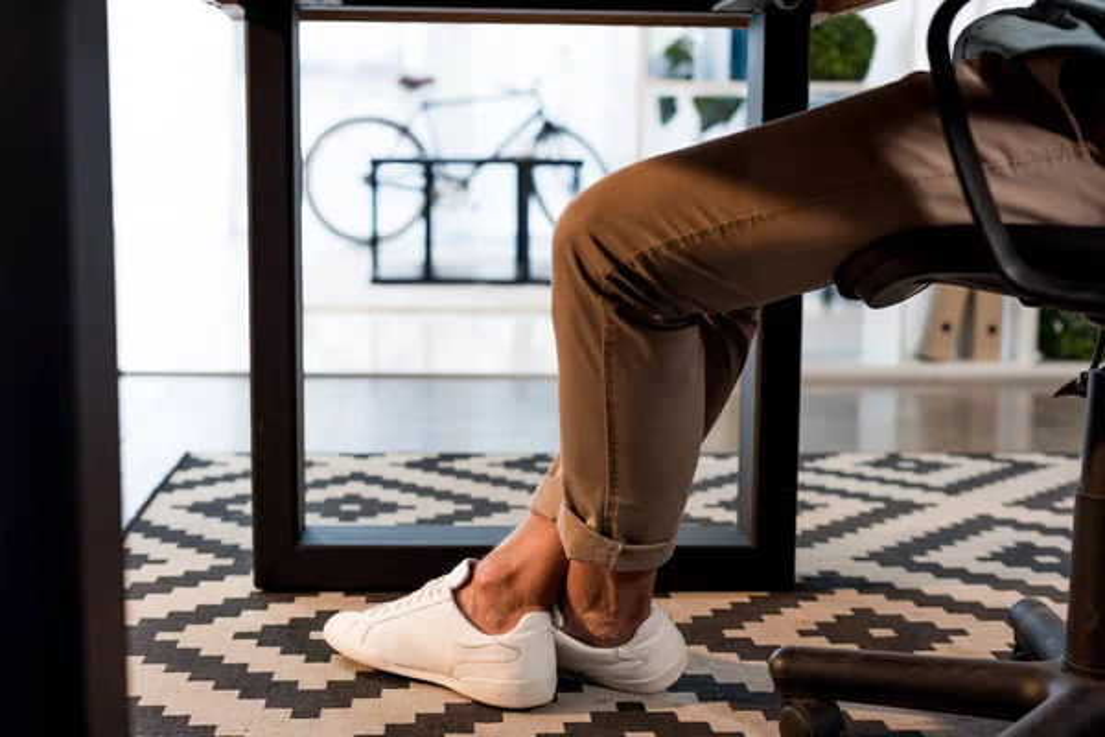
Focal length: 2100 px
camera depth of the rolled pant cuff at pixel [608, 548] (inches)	98.0
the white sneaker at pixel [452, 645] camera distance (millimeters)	2661
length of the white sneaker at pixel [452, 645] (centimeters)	29.3
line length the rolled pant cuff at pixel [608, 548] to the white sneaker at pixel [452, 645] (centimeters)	29.4
